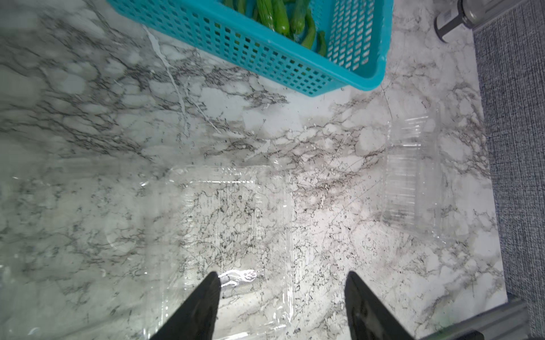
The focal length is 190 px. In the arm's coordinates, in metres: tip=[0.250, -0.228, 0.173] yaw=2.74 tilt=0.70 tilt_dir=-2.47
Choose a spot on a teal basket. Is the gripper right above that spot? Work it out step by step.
Teal basket: at (205, 24)
Spot straight below the gripper: (230, 231)
Offset right in the picture ≈ -0.041 m
Offset up in the picture ≈ 0.204 m
Picture right, in the arm's axes = (cos(yaw), sin(yaw)) = (cos(2.74), sin(2.74)) = (-0.920, 0.391)
Picture up, in the arm's axes = (-sin(yaw), cos(yaw)) = (-0.391, -0.920)
Move = offset right × picture right + offset up × picture up = -0.041 × (-0.920, 0.391) + 0.204 × (-0.391, -0.920) = (-0.042, -0.204) m
Goal = tip + move = (0.250, -0.228) + (-0.042, -0.204) = (0.208, -0.432) m
Length of the move = √((-0.042)² + (-0.204)²) = 0.208 m
Lined up (within 0.02 m)? 0.208 ≥ 0.02, so no
